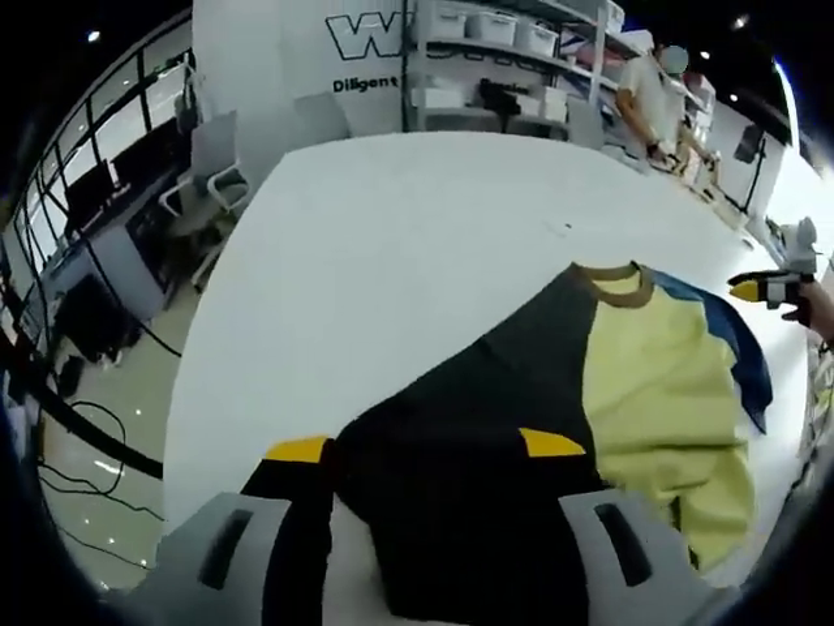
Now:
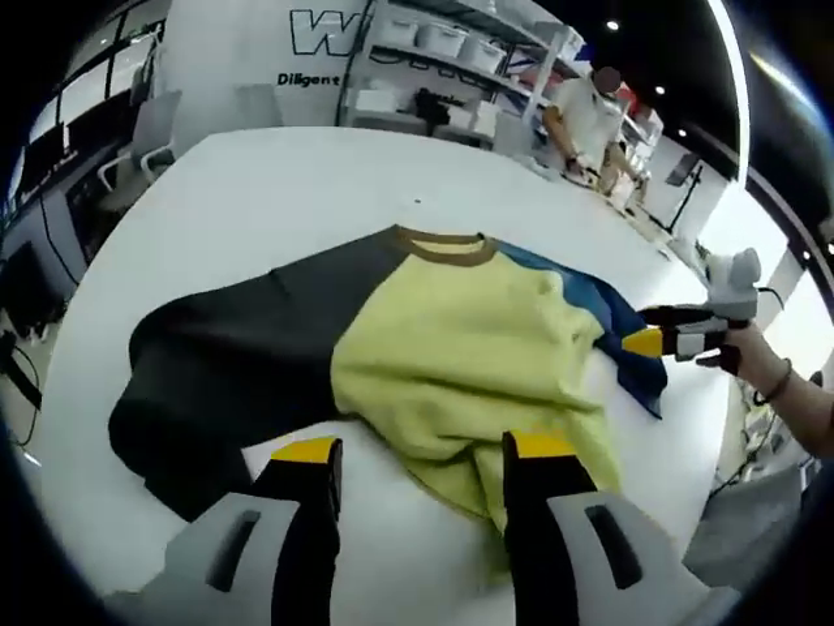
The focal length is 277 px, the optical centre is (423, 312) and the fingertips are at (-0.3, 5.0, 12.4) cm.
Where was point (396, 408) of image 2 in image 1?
[650, 475]
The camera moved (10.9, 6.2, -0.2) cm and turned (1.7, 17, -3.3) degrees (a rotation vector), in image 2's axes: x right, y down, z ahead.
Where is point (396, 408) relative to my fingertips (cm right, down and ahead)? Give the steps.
Match in image 1: (650, 475)
Lens distortion: too large to triangulate
Depth by eye ~ 13.9 cm
Right of the camera ~ -1.4 cm
Down from the camera ~ 5.1 cm
From the fingertips = (right, down, depth) - fingertips = (-1.4, 5.1, 13.9) - (-0.3, 5.0, 12.4) = (-1.1, 0.1, 1.5) cm
Would closing now pinch that exact spot? maybe
